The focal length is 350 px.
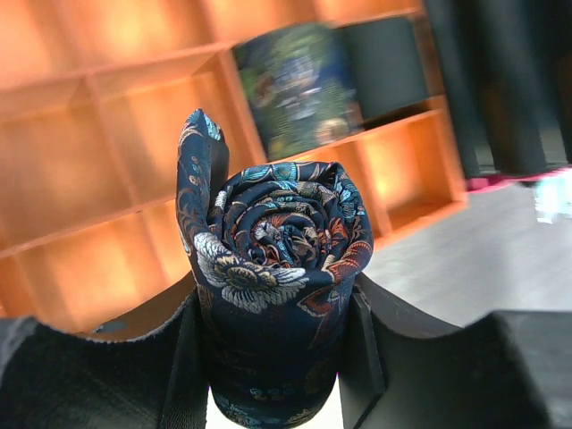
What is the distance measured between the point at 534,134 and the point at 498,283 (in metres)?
0.219

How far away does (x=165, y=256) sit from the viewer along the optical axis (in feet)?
0.860

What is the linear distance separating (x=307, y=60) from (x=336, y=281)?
0.621 feet

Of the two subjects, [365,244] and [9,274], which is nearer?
[365,244]

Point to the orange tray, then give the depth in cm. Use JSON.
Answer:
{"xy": [98, 179], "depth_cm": 24.8}

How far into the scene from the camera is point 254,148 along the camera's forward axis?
0.805ft

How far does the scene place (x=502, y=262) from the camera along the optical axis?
1.340ft

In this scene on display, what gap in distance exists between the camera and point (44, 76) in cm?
23.1

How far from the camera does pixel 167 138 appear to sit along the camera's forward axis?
26.5cm

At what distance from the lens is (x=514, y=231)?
41.4 cm

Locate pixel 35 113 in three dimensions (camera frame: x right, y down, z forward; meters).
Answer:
(-0.169, -0.069, 0.233)

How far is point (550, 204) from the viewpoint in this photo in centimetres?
43.6

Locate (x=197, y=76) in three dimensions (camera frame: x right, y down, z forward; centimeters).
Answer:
(-6.9, -10.8, 26.9)

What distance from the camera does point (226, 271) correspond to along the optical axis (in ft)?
0.249

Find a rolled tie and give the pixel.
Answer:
(281,259)

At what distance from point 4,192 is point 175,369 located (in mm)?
227

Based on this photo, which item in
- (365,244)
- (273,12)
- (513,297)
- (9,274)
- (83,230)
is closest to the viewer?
(365,244)

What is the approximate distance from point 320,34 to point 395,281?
0.238 m

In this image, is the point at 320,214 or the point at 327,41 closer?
the point at 320,214
